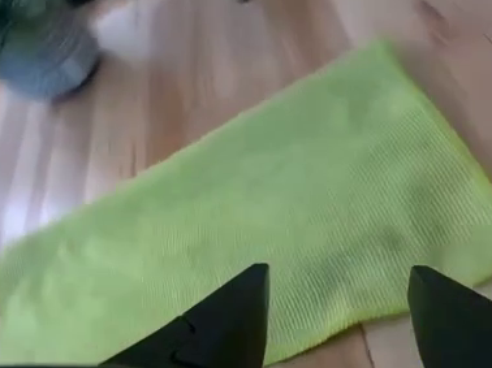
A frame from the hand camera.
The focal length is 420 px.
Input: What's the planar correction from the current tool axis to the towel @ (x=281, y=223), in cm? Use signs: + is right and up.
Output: [-2.5, -2.7]
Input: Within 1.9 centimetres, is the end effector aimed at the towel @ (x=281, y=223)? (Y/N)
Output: N
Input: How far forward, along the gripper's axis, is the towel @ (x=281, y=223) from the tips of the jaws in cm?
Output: 11.5
